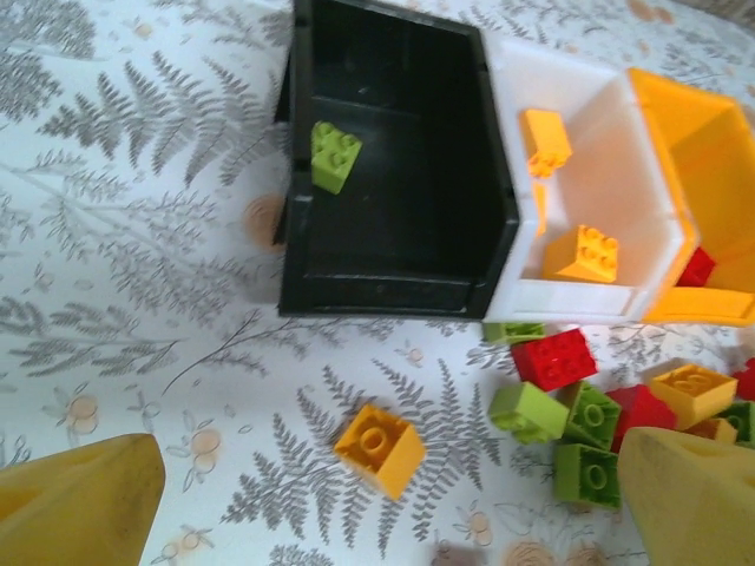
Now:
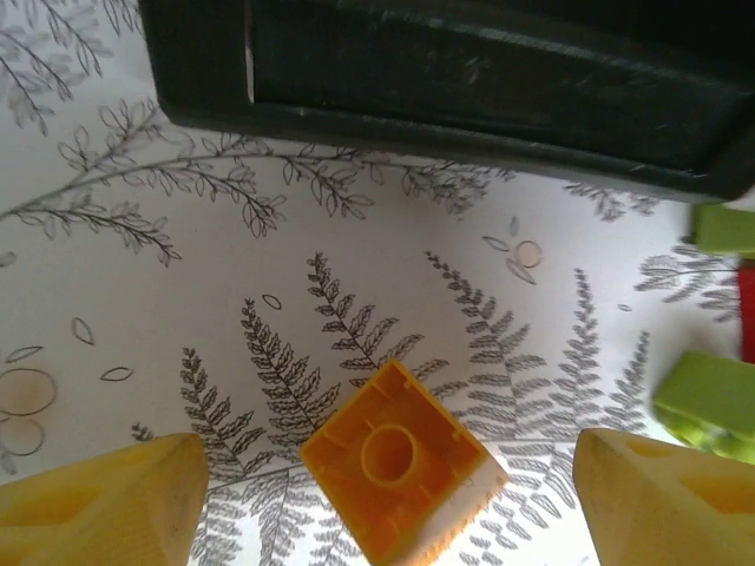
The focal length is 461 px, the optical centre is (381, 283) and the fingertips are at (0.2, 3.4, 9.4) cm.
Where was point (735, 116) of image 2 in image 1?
[467, 291]
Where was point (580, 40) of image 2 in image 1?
[412, 276]
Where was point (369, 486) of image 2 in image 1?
[365, 453]
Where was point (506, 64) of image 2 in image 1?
[391, 285]
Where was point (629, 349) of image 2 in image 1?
[470, 392]
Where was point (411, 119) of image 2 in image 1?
[361, 306]
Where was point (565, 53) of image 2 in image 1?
[408, 280]
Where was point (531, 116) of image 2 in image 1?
[402, 299]
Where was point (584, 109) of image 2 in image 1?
[419, 295]
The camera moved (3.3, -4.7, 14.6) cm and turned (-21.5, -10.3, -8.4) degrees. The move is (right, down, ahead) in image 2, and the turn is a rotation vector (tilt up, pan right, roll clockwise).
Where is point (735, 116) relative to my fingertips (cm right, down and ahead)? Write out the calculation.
Match in image 1: (467, 291)
Lens distortion: small
Without the rotation = (467, 291) rotated by (21.5, 10.3, 8.4) degrees = (577, 127)
Disparity in x = 577 - 735 = -158 px
Pixels from centre = 577 - 381 = 196 px
Depth = (focal length * move right - pixels from centre * move ahead) / disparity = (461 * 3.3 - 196 * 14.6) / (-158) = (1521.3 - 2861.6) / (-158) = -1340.3 / (-158) = 8.5 cm
Right of the camera = (x - centre x) * depth / focal length = (735 - 381) * 8.5 / 461 = 6.5 cm
Down from the camera = (y - centre y) * depth / focal length = (116 - 283) * 8.5 / 461 = -3.1 cm
Offset = (right, down, depth) - fingertips = (6.5, -3.1, 8.5) - (0.2, 3.4, 9.4) = (6.3, -6.5, -0.9) cm
Between the fingers? no
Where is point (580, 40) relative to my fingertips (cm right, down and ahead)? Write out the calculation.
Match in image 1: (412, 276)
Lens distortion: small
Without the rotation = (412, 276) rotated by (21.5, 10.3, 8.4) degrees = (518, 102)
Disparity in x = 518 - 580 = -62 px
Pixels from centre = 518 - 381 = 137 px
Depth = (focal length * move right - pixels from centre * move ahead) / disparity = (461 * 3.3 - 137 * 14.6) / (-62) = (1521.3 - 2000.2) / (-62) = -478.9 / (-62) = 7.7 cm
Right of the camera = (x - centre x) * depth / focal length = (580 - 381) * 7.7 / 461 = 3.3 cm
Down from the camera = (y - centre y) * depth / focal length = (40 - 283) * 7.7 / 461 = -4.1 cm
Offset = (right, down, depth) - fingertips = (3.3, -4.1, 7.7) - (0.2, 3.4, 9.4) = (3.1, -7.5, -1.7) cm
Between the fingers? no
